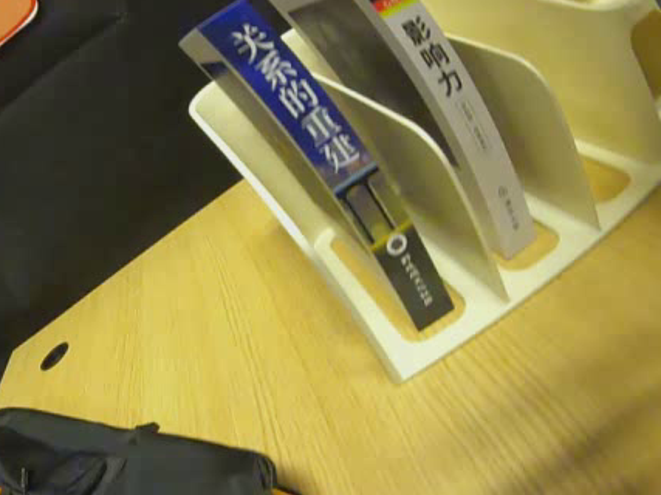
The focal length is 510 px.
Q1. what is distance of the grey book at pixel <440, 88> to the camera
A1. 28.4 cm, roughly.

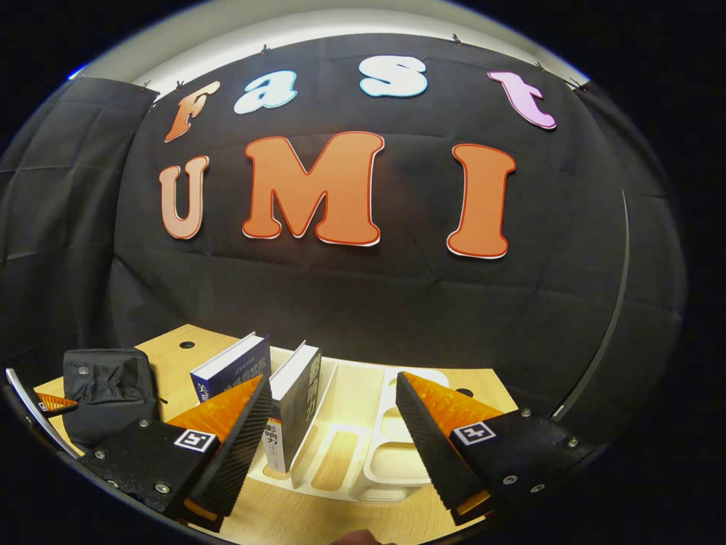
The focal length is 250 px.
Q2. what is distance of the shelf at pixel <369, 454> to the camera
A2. 19.6 cm, roughly.

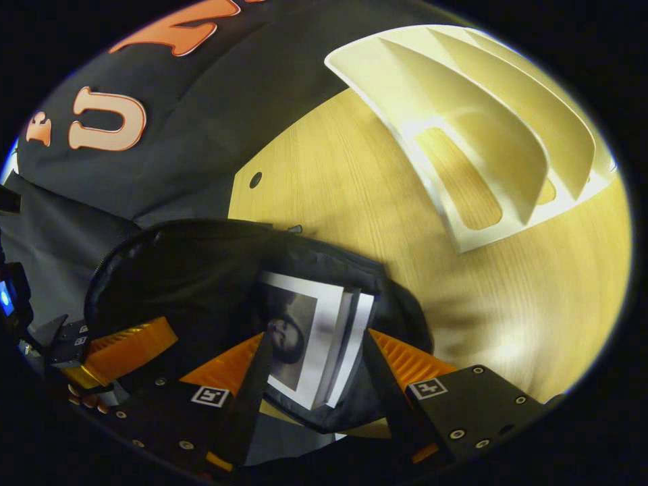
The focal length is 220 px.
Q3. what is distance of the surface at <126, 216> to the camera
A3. 68.2 cm, roughly.

